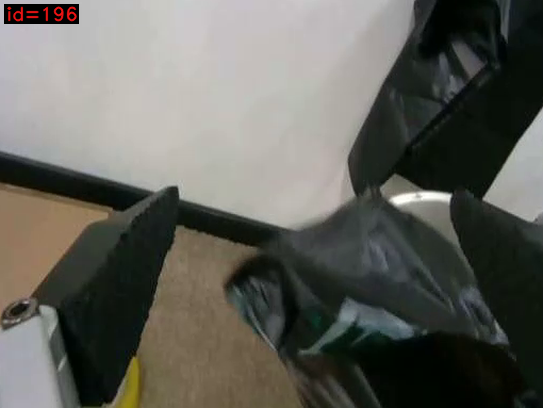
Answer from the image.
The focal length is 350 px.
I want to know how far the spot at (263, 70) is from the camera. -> Approximately 0.536 m
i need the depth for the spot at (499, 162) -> Approximately 0.533 m
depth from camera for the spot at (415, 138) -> Approximately 0.467 m
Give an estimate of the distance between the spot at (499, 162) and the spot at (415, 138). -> Approximately 0.180 m
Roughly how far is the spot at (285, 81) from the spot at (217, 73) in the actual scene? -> Approximately 0.108 m
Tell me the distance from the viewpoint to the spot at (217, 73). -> Approximately 0.543 m
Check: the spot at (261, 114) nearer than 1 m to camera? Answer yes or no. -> Yes
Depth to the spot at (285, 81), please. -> Approximately 0.541 m
